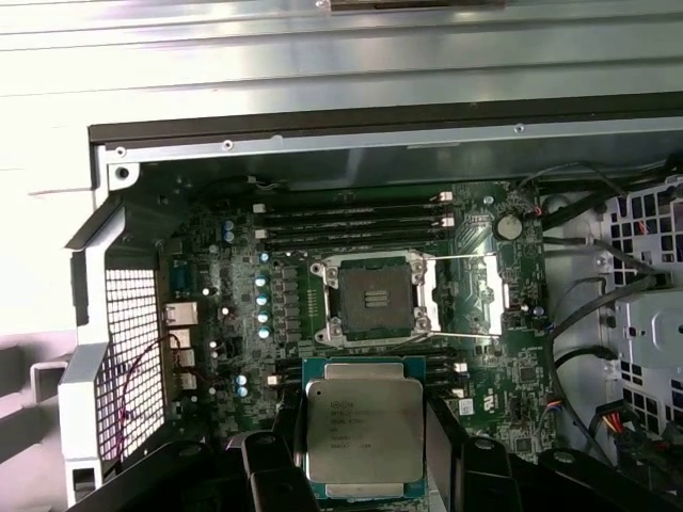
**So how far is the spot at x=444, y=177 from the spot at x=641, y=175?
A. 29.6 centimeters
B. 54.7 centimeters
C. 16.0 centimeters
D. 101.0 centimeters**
C. 16.0 centimeters

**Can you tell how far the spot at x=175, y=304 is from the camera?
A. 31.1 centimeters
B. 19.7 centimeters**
A. 31.1 centimeters

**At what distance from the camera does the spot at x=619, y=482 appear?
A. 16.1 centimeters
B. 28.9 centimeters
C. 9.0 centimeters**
C. 9.0 centimeters

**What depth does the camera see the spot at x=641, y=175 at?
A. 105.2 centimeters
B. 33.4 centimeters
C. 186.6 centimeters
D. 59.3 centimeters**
B. 33.4 centimeters

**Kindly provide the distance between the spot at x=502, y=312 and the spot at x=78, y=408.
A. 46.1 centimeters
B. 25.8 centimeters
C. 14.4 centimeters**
B. 25.8 centimeters

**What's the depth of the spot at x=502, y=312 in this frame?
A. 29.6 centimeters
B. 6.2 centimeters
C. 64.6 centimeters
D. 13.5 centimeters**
A. 29.6 centimeters

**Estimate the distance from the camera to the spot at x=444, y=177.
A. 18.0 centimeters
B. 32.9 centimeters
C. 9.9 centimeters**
B. 32.9 centimeters

